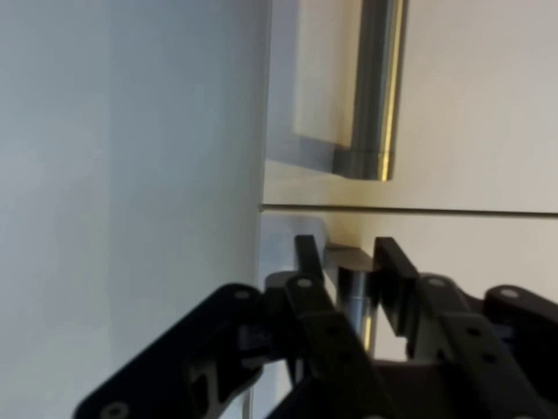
Please verify whether the lens is less than 1 metre from pixel (69, 171). (Y/N)

Y

Looking at this photo, what's the depth of pixel (83, 230)?

0.481 metres

Pixel (181, 223) is further than pixel (493, 188) by how much?

0.299 metres

